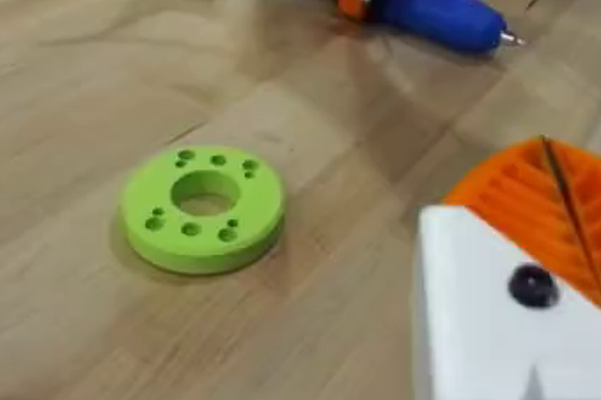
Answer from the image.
Give me the direct distance from the lime-green disc @ (213, 241) to the screwdriver @ (435, 13). (in inches) No need to be exact. Return JSON. -> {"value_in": 12}
How wide is the lime-green disc from the gripper's point of view, in inches? No need to be exact. Return JSON. -> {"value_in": 3}
Depth reading at the screwdriver @ (435, 13), in inches? No need to be exact. Return JSON. -> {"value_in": 22}
